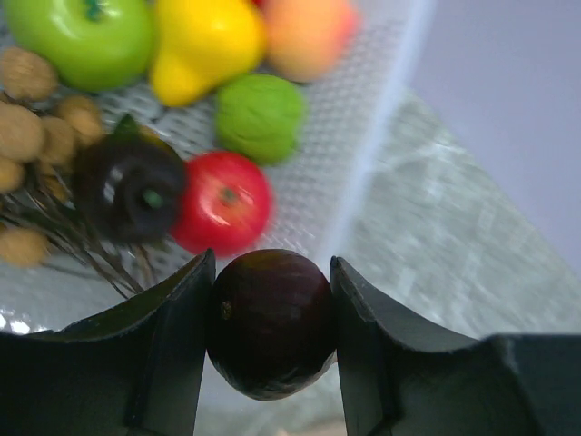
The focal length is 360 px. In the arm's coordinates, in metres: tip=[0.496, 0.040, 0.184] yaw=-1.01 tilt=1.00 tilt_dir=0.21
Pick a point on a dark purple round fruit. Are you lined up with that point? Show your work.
Dark purple round fruit: pixel (270, 336)
Where the gripper would land if lowered straight down: (275, 262)
Gap right in the picture: about -0.017 m
Gap up in the picture: about -0.019 m
Picture right, in the arm's axes = (cos(yaw), sin(yaw)) = (cos(-1.01), sin(-1.01)) = (0.532, -0.847)
Picture up, in the arm's axes = (-sin(yaw), cos(yaw)) = (0.847, 0.532)
Move = gap right * picture right + gap up * picture up = -0.017 * (0.532, -0.847) + (-0.019) * (0.847, 0.532) = (-0.025, 0.004) m
Target = tip + move = (0.496, 0.040) + (-0.025, 0.004) = (0.471, 0.044) m
Length of the move = sqrt((-0.025)^2 + 0.004^2) = 0.025 m
Lined up (within 0.02 m)? 0.025 >= 0.02, so no
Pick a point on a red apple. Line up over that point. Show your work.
Red apple: pixel (221, 203)
Where the gripper would land if lowered straight down: (275, 262)
Gap right in the picture: about 0.003 m
Gap up in the picture: about 0.030 m
Picture right, in the arm's axes = (cos(yaw), sin(yaw)) = (cos(-1.01), sin(-1.01)) = (0.532, -0.847)
Picture up, in the arm's axes = (-sin(yaw), cos(yaw)) = (0.847, 0.532)
Move = gap right * picture right + gap up * picture up = 0.003 * (0.532, -0.847) + 0.030 * (0.847, 0.532) = (0.027, 0.013) m
Target = tip + move = (0.496, 0.040) + (0.027, 0.013) = (0.523, 0.053) m
Length of the move = sqrt(0.027^2 + 0.013^2) = 0.030 m
Lined up before the move (within 0.02 m)? 0.030 >= 0.02, so no
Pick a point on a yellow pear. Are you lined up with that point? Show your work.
Yellow pear: pixel (199, 45)
Where the gripper would land if lowered straight down: (275, 262)
Gap right in the picture: about -0.012 m
Gap up in the picture: about 0.134 m
Picture right, in the arm's axes = (cos(yaw), sin(yaw)) = (cos(-1.01), sin(-1.01)) = (0.532, -0.847)
Picture up, in the arm's axes = (-sin(yaw), cos(yaw)) = (0.847, 0.532)
Move = gap right * picture right + gap up * picture up = -0.012 * (0.532, -0.847) + 0.134 * (0.847, 0.532) = (0.107, 0.081) m
Target = tip + move = (0.496, 0.040) + (0.107, 0.081) = (0.603, 0.121) m
Length of the move = sqrt(0.107^2 + 0.081^2) = 0.134 m
Lined up (within 0.02 m)? 0.134 >= 0.02, so no
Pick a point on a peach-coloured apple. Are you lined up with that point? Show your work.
Peach-coloured apple: pixel (305, 36)
Where the gripper would land if lowered straight down: (275, 262)
Gap right in the picture: about 0.063 m
Gap up in the picture: about 0.154 m
Picture right, in the arm's axes = (cos(yaw), sin(yaw)) = (cos(-1.01), sin(-1.01)) = (0.532, -0.847)
Picture up, in the arm's axes = (-sin(yaw), cos(yaw)) = (0.847, 0.532)
Move = gap right * picture right + gap up * picture up = 0.063 * (0.532, -0.847) + 0.154 * (0.847, 0.532) = (0.164, 0.029) m
Target = tip + move = (0.496, 0.040) + (0.164, 0.029) = (0.660, 0.069) m
Length of the move = sqrt(0.164^2 + 0.029^2) = 0.167 m
Lined up (within 0.02 m)? 0.167 >= 0.02, so no
